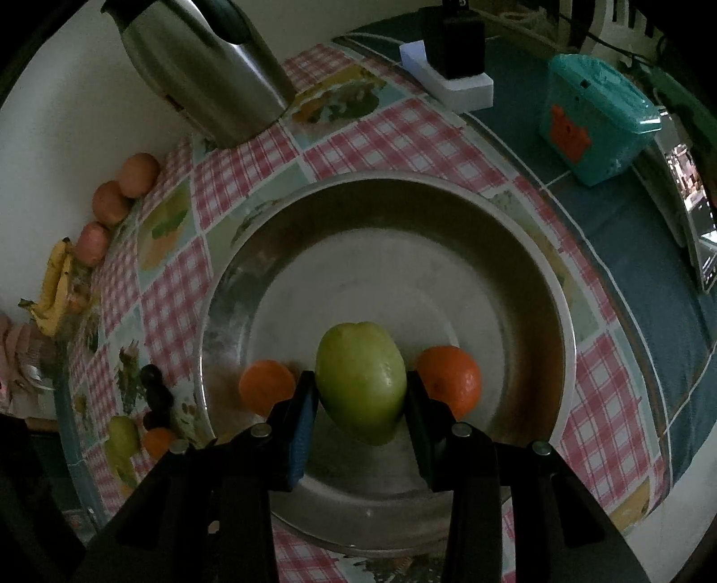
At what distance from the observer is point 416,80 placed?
204 millimetres

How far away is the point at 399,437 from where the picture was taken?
0.505 feet

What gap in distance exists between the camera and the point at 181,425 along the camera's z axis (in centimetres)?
20.5

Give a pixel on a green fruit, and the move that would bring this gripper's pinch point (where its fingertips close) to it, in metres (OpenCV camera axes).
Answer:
(360,381), offset (0.000, -0.009, -0.029)

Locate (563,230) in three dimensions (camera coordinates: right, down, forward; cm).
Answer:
(14.3, -5.4, 14.6)

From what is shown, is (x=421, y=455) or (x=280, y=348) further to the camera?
(x=280, y=348)

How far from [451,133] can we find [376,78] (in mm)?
122

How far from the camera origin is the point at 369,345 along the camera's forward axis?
0.343 ft

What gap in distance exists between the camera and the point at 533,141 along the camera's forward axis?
16.3 centimetres

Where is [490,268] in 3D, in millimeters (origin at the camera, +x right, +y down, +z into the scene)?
(78, -23, 148)

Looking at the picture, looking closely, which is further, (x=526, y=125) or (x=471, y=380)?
(x=526, y=125)

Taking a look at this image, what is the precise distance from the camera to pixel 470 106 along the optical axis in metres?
0.178

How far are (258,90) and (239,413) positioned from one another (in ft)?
1.001

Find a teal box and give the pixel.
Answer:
[596,116]

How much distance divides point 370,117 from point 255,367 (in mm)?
227

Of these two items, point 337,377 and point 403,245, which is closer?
point 337,377

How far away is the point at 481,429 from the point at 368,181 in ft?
0.541

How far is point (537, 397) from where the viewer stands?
121 millimetres

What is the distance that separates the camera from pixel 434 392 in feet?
0.406
